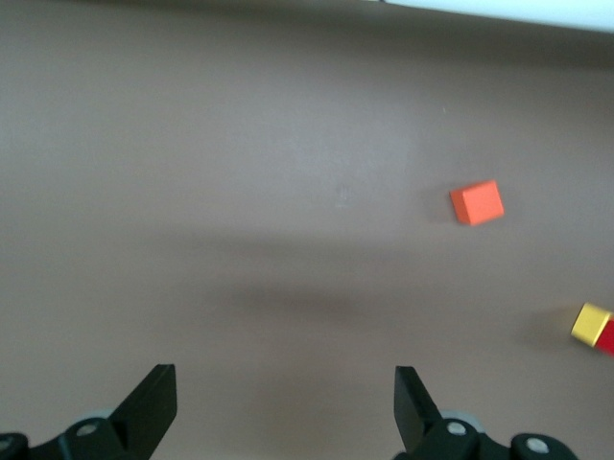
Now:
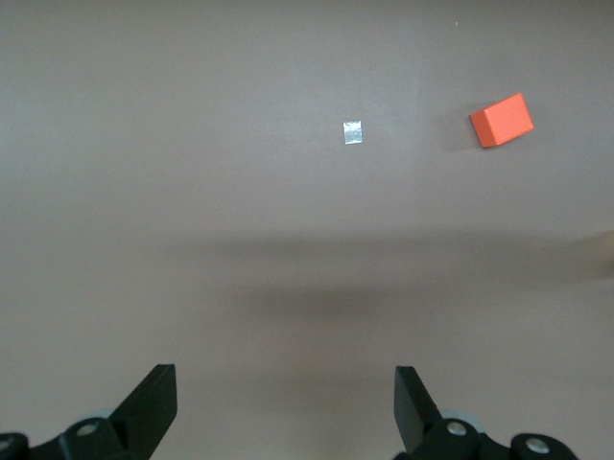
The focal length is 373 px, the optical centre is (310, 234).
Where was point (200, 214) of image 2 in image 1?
[190, 256]
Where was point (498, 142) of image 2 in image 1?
[472, 222]
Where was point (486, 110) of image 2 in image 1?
[464, 192]
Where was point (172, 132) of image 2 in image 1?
[172, 178]
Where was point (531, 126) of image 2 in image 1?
[502, 212]
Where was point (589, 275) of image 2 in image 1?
[545, 346]
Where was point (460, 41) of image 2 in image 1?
[447, 126]
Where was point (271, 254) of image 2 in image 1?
[254, 300]
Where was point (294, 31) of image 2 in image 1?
[297, 99]
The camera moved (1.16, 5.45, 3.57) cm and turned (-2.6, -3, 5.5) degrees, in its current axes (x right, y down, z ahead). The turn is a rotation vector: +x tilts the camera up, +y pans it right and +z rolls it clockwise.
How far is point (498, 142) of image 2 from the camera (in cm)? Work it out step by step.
Match in image 1: (472, 222)
Lens distortion: small
Without the rotation = (472, 222) rotated by (2.6, 3, -5.5) degrees = (494, 188)
Parallax in y = 188 − 142 = 46 px
Pixels from centre = 188 − 234 = -46 px
Depth = (focal length × move down − pixels from centre × move ahead) ÷ parallax = (373 × 5.45 − (-46) × 3.57) ÷ 46 = (2032.85 − (-164.22)) ÷ 46 = 2197.07 ÷ 46 = 47.8 cm
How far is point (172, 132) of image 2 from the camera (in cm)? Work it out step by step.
Match in image 1: (172, 178)
Lens distortion: small
Without the rotation = (172, 178) rotated by (2.6, 3, -5.5) degrees = (187, 174)
Parallax in y = 174 − 132 = 42 px
Pixels from centre = 174 − 234 = -60 px
Depth = (focal length × move down − pixels from centre × move ahead) ÷ parallax = (373 × 5.45 − (-60) × 3.57) ÷ 42 = (2032.85 − (-214.2)) ÷ 42 = 2247.05 ÷ 42 = 53.5 cm
